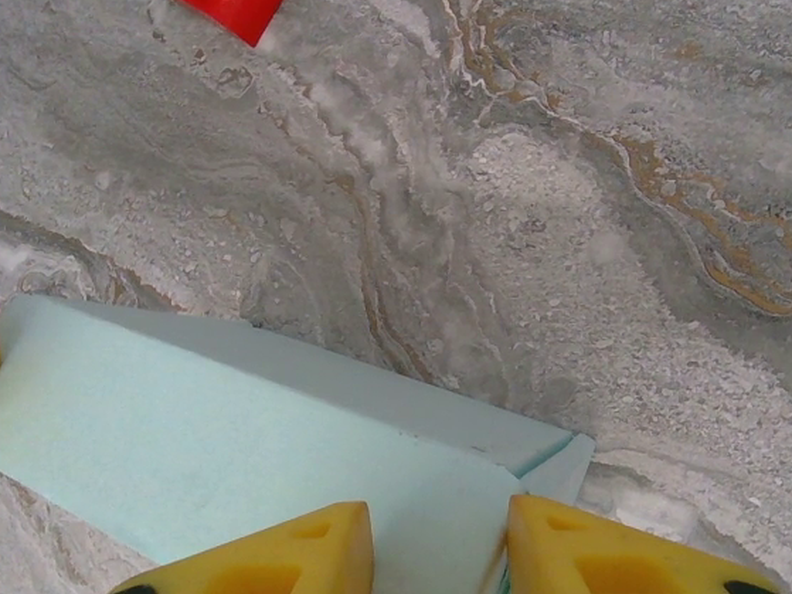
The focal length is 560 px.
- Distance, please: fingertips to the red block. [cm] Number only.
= 25.9
